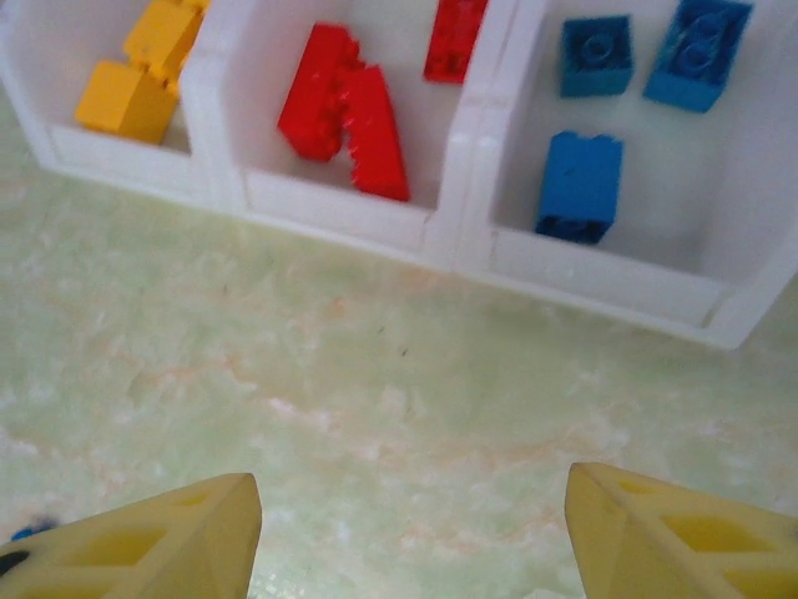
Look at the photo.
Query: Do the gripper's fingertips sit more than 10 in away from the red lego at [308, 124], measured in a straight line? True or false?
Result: False.
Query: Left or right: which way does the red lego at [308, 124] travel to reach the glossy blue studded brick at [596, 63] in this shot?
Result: Right.
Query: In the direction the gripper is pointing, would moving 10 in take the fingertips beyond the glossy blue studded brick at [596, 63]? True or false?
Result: True.
